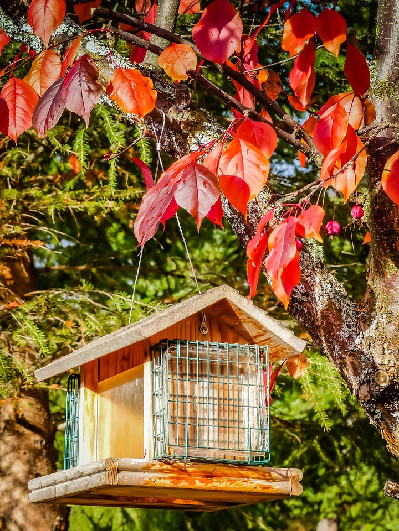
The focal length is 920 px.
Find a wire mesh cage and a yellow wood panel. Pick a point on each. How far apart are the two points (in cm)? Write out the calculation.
Wire mesh cage: pixel (210, 401), depth ≈ 110.9 cm
Yellow wood panel: pixel (88, 414), depth ≈ 116.3 cm
Difference across the image ≈ 15.5 cm
Depth difference = 116.3 − 110.9 = 5.4 cm
Straight-line distance = √(difference across the image² + depth difference²) = √(15.5² + 5.4²) = 16.4 cm
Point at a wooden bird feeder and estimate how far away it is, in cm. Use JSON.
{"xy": [174, 410], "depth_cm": 108.1}
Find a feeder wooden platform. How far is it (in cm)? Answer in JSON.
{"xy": [165, 484], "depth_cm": 100.9}
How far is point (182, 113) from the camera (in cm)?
123.7
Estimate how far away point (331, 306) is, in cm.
113.1
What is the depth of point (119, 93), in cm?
108.5
